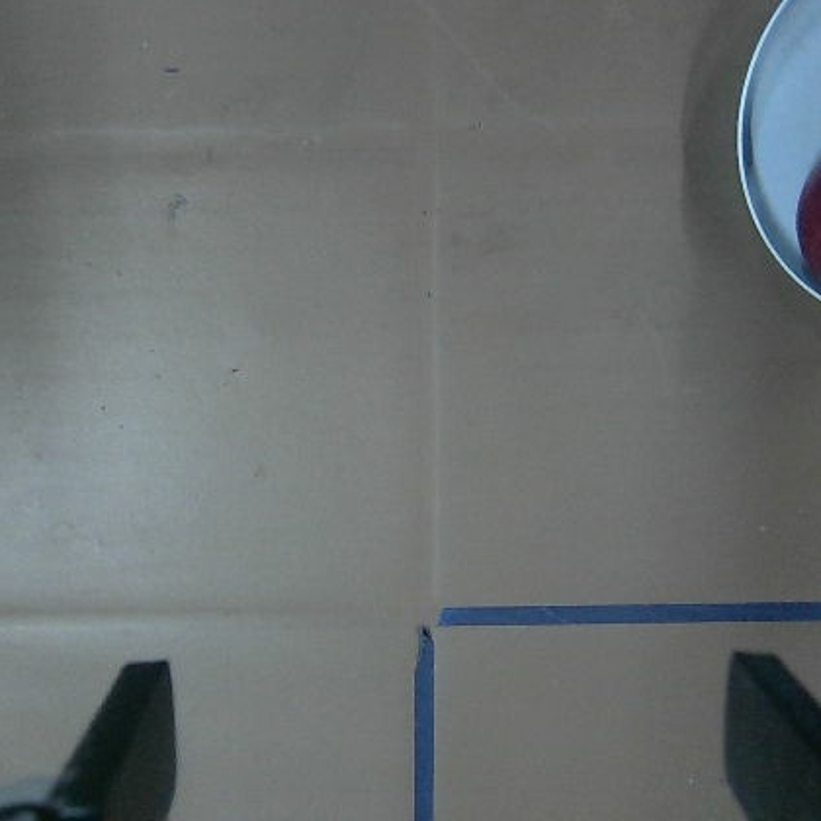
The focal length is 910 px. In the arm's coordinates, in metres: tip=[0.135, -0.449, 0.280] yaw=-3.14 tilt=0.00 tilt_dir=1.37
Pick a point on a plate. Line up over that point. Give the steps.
Plate: at (818, 86)
Going straight down, the gripper lands at: (407, 413)
Offset right in the image ≈ 0.187 m
Offset up in the image ≈ 0.148 m
Image right, in the arm's axes = (cos(yaw), sin(yaw)) = (cos(-3.14), sin(-3.14)) = (-1.000, -0.002)
Image up, in the arm's axes = (-sin(yaw), cos(yaw)) = (0.002, -1.000)
Move = offset right × image right + offset up × image up = 0.187 × (-1.000, -0.002) + 0.148 × (0.002, -1.000) = (-0.187, -0.148) m
New position = tip + move = (0.135, -0.449) + (-0.187, -0.148) = (-0.052, -0.597) m
Length of the move = √((-0.187)² + (-0.148)²) = 0.238 m
Lined up to begin with (within 0.02 m)? 0.238 ≥ 0.02, so no
